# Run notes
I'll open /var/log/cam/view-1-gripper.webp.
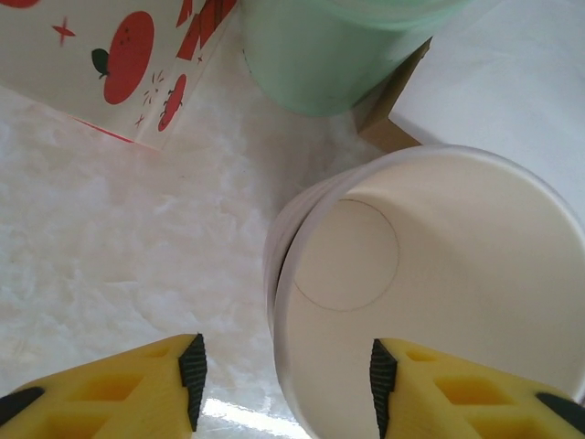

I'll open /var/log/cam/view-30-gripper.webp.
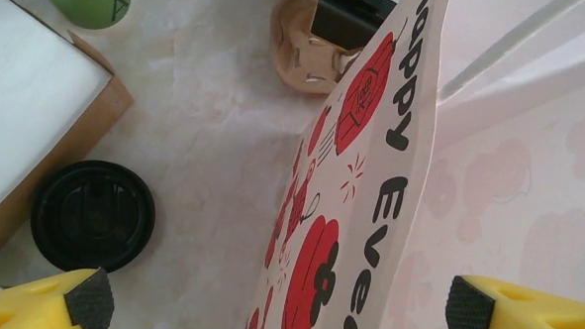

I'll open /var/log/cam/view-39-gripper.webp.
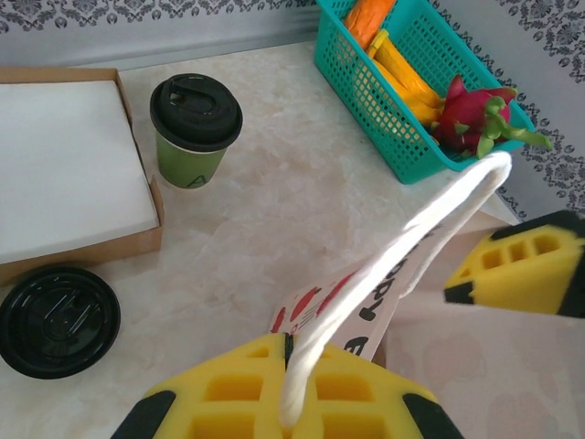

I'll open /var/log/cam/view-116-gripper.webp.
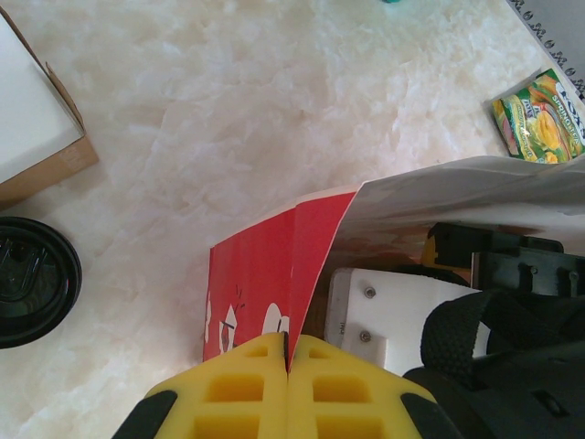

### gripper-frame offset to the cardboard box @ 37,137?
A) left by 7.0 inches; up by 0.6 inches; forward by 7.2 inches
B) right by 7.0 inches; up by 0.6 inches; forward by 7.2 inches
A

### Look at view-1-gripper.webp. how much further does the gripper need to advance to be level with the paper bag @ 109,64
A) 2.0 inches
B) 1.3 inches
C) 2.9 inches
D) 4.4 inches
C

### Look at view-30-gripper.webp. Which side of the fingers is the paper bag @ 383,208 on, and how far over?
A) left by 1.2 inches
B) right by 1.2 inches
B

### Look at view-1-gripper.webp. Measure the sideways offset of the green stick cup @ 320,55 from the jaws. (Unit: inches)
right by 0.5 inches

